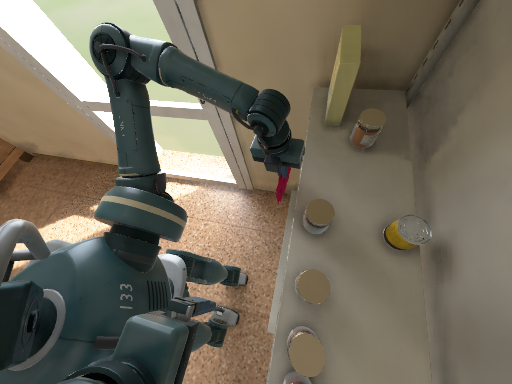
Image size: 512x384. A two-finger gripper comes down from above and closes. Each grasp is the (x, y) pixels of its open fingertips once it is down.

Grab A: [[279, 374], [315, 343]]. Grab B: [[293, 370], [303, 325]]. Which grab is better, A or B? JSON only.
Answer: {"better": "B", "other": "finger_hits_object"}

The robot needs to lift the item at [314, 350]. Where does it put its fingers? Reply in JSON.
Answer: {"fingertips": [[284, 357], [326, 342]]}

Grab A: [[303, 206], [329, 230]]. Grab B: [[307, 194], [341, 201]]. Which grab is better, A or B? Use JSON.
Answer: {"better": "A", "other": "misses"}

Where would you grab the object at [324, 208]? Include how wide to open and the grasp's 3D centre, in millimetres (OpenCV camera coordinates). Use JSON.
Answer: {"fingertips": [[302, 208], [335, 223]], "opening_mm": 88, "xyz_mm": [159, 60, 521]}

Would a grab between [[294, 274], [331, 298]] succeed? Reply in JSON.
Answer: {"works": true}

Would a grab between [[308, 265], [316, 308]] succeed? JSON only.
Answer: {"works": true}

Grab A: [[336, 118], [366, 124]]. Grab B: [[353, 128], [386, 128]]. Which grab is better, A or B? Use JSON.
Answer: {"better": "B", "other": "finger_hits_object"}

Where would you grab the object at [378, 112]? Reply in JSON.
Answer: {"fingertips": [[353, 120], [384, 130]]}

